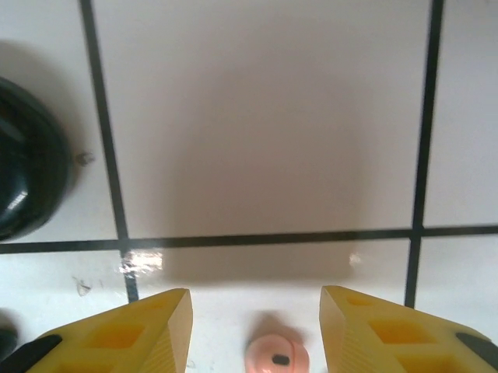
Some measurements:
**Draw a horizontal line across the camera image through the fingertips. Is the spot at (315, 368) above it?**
No.

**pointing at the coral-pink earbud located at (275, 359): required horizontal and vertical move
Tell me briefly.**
That's 0.008 m right and 0.032 m down.

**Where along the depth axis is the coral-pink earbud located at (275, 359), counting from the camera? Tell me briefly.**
It's roughly 0.110 m from the lens.

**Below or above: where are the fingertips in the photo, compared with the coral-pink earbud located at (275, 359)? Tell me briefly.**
In the photo, the fingertips are above the coral-pink earbud located at (275, 359).

